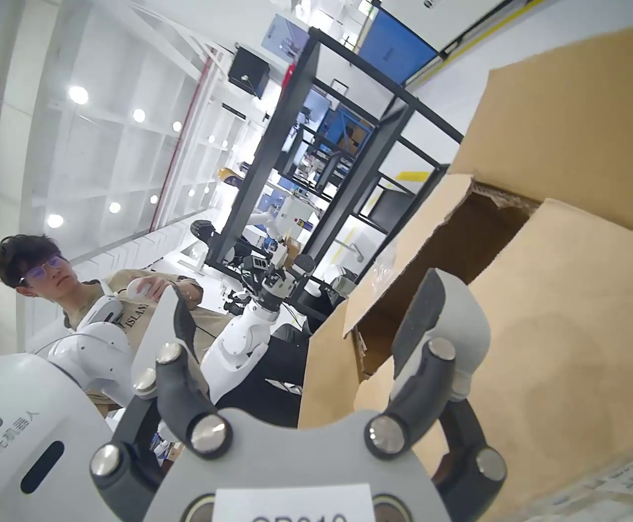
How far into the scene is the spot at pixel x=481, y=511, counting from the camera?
0.062 m
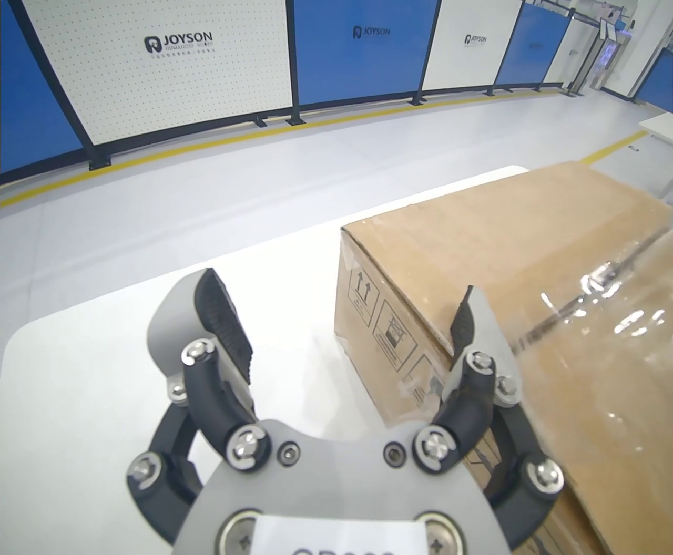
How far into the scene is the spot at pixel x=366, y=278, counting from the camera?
0.162 m
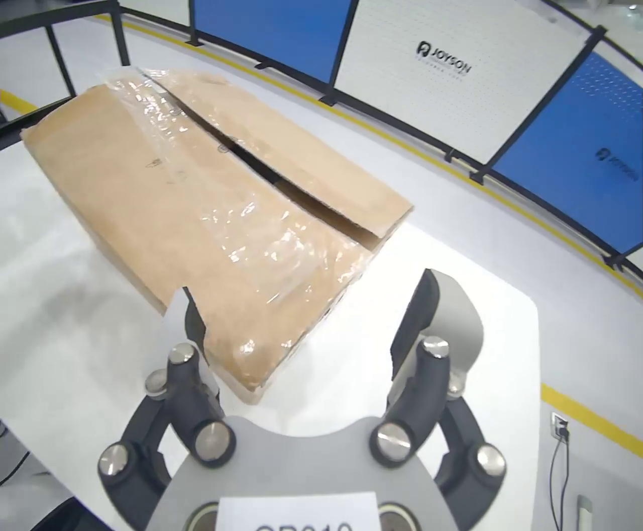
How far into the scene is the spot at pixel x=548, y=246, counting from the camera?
1.785 m
